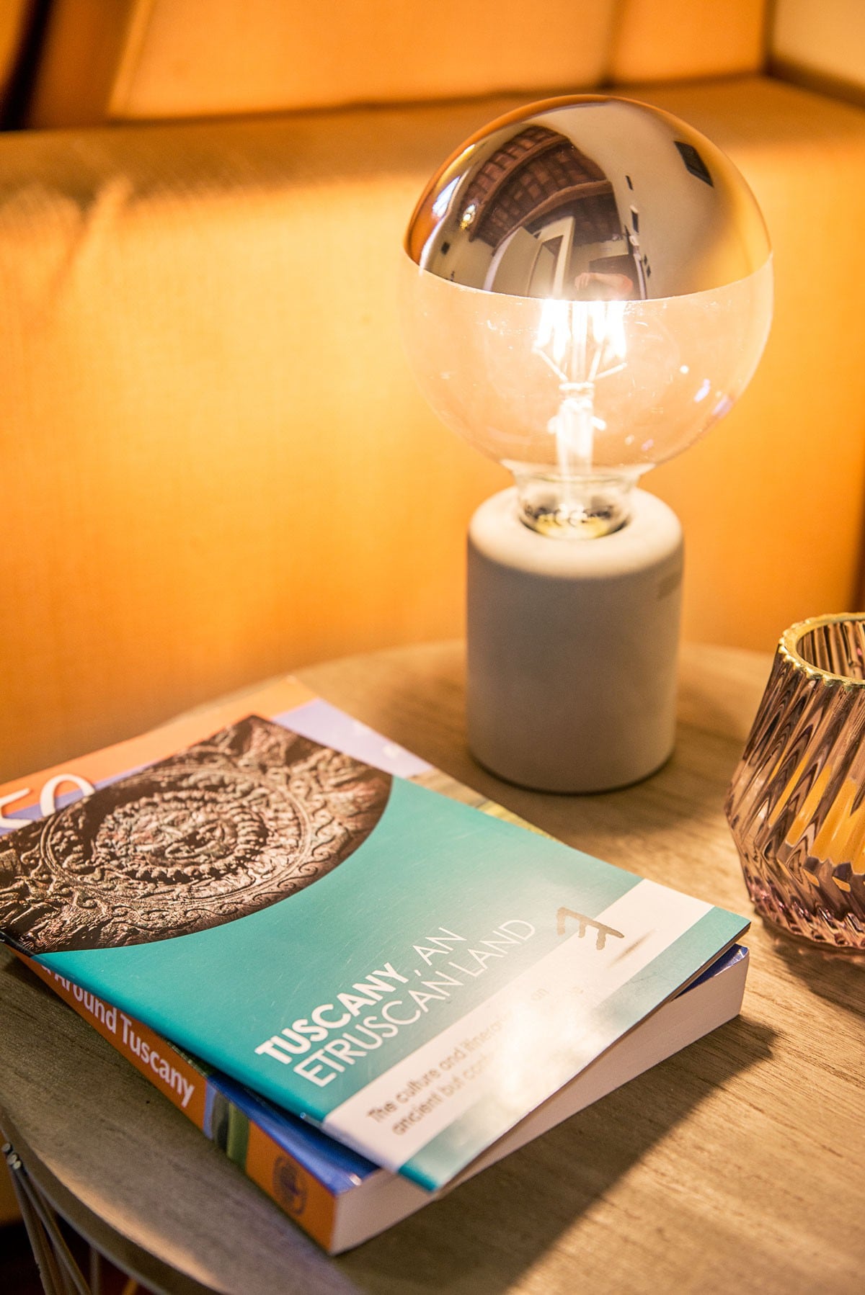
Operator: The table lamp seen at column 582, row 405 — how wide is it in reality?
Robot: 10.0 cm
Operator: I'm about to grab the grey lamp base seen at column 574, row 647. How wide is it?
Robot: 7.0 cm
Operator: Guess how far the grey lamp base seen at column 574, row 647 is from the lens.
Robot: 64.9 cm
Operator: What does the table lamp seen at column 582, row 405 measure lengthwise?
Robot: 23.1 cm
